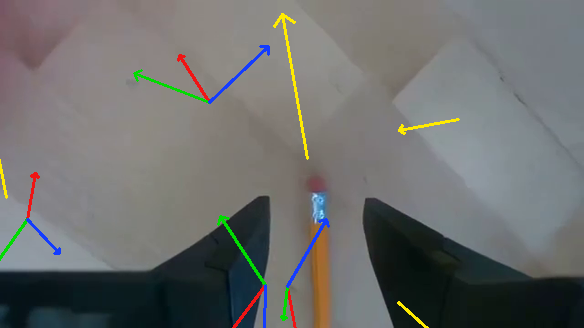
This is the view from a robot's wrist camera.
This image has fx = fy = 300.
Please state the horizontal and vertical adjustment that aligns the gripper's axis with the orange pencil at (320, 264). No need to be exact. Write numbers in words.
right: zero centimetres / down: three centimetres

